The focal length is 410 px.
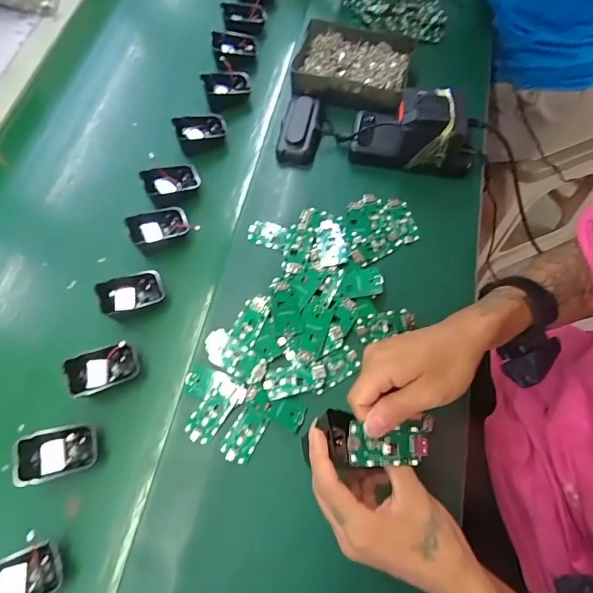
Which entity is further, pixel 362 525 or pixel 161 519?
pixel 161 519

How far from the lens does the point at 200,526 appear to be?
0.398 metres

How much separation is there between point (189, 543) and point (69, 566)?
0.113 meters

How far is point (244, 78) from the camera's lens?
2.017 ft

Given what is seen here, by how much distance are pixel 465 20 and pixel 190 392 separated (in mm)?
715

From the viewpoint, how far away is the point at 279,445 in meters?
0.416

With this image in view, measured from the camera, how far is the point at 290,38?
717 millimetres

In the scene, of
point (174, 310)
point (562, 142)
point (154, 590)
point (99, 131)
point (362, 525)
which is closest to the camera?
point (362, 525)

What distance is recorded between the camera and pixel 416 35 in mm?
650

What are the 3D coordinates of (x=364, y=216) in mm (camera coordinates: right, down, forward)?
(86, -101, 516)

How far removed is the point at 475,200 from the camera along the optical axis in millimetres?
530

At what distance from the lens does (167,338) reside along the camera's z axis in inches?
19.38

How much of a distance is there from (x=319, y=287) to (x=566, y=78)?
0.614 metres

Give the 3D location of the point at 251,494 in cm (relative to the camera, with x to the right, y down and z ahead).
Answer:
(-4.5, 19.7, 40.9)

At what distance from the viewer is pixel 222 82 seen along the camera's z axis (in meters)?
0.596

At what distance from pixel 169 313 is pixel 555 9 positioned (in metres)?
0.736

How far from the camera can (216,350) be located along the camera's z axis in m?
0.443

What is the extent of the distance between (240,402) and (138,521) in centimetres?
14.5

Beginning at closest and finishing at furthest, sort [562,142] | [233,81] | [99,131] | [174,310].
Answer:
[174,310] < [233,81] < [99,131] < [562,142]

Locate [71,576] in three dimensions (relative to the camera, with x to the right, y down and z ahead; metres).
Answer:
(-0.210, 0.261, 0.383)

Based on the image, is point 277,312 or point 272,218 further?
point 272,218

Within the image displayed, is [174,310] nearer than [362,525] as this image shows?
No

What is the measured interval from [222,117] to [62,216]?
1.260 ft
